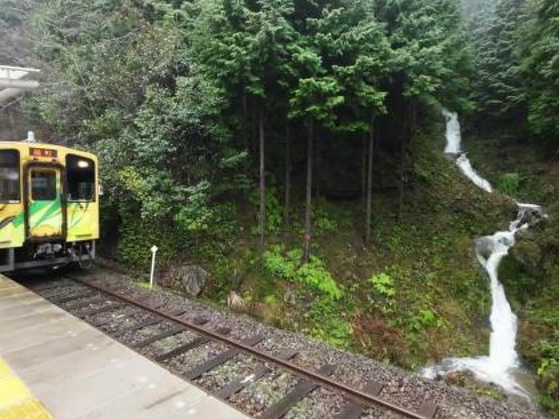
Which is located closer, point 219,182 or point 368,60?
point 368,60

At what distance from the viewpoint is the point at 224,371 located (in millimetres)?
5366

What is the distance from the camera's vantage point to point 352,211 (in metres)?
15.0

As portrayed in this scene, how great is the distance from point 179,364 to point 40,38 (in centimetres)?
1974

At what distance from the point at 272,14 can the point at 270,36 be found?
540 millimetres

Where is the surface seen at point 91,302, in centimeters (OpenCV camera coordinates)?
(-387, 192, 823)

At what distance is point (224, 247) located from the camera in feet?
39.8

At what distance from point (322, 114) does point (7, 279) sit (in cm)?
821

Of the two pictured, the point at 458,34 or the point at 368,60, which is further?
the point at 458,34

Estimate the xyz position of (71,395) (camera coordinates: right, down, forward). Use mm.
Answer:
(-2217, 1991, 4274)

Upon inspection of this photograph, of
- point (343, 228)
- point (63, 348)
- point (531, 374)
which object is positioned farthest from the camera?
point (343, 228)

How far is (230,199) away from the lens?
13344 mm

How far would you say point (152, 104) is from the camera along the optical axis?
41.1 feet

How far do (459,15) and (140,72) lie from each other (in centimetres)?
1278

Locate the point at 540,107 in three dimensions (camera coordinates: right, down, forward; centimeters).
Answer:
(959, -374, 1377)

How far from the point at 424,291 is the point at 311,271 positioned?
3948 mm

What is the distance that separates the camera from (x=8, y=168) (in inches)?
350

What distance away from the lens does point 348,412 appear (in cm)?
442

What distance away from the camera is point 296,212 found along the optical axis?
1390cm

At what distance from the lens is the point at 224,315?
754 centimetres

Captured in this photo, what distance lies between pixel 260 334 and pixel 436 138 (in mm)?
23140

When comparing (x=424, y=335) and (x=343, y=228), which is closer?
(x=424, y=335)

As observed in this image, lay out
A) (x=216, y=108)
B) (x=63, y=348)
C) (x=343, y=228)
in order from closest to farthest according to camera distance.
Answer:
(x=63, y=348) → (x=216, y=108) → (x=343, y=228)
